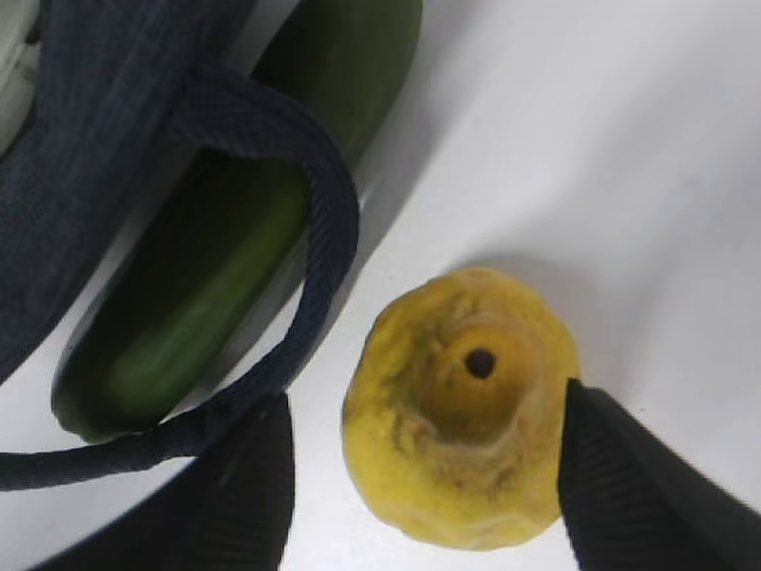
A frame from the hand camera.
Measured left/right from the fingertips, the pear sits 0.008 meters to the right.
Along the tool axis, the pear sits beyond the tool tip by 0.028 meters.
